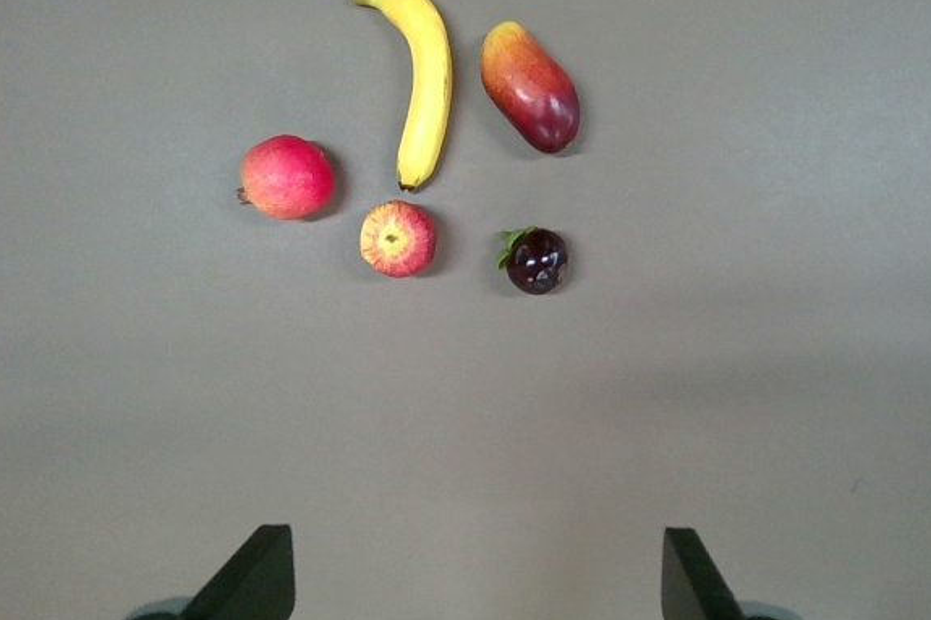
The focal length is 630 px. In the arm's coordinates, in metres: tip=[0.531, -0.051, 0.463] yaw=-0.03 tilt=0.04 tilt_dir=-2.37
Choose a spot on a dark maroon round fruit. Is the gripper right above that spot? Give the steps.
Dark maroon round fruit: at (535, 254)
Going straight down, the gripper lands at: (518, 331)
Gap right in the image ~ 0.018 m
Gap up in the image ~ 0.077 m
Image right, in the arm's axes = (cos(yaw), sin(yaw)) = (cos(-0.03), sin(-0.03)) = (1.000, -0.030)
Image up, in the arm's axes = (-sin(yaw), cos(yaw)) = (0.030, 1.000)
Move = gap right * image right + gap up * image up = 0.018 * (1.000, -0.030) + 0.077 * (0.030, 1.000) = (0.020, 0.076) m
Target = tip + move = (0.531, -0.051) + (0.020, 0.076) = (0.551, 0.025) m
Length of the move = sqrt(0.020**2 + 0.076**2) = 0.079 m
Lined up (within 0.02 m)? 0.079 >= 0.02, so no
